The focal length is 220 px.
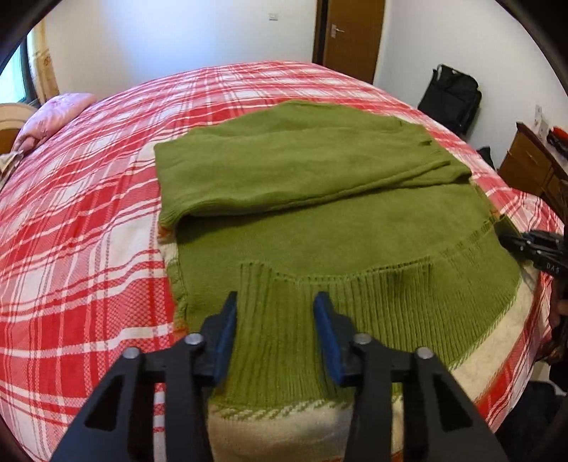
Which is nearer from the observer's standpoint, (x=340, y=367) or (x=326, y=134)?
(x=340, y=367)

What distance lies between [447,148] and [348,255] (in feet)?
1.265

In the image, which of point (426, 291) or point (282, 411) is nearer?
point (282, 411)

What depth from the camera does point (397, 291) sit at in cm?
12.0

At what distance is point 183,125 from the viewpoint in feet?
0.924

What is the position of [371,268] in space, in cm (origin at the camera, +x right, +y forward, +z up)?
(6.3, 13.7, -1.8)

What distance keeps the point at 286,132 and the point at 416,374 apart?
0.257 meters

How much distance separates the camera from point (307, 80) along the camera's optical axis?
1.754ft

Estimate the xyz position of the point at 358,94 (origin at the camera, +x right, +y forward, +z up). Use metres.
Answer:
(0.217, 0.459, 0.397)

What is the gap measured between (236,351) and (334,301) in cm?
6.2

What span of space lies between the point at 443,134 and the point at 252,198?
0.513 metres

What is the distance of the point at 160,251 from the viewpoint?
141mm

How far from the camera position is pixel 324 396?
89 mm

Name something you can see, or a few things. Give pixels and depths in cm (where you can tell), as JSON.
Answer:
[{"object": "plaid bed", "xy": [88, 231]}, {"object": "green sweater", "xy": [319, 213], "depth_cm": 16.7}]

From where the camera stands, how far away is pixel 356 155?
207 millimetres

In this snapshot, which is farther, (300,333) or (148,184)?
(148,184)

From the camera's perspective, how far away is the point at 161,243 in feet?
0.470

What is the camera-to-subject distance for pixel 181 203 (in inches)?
5.69
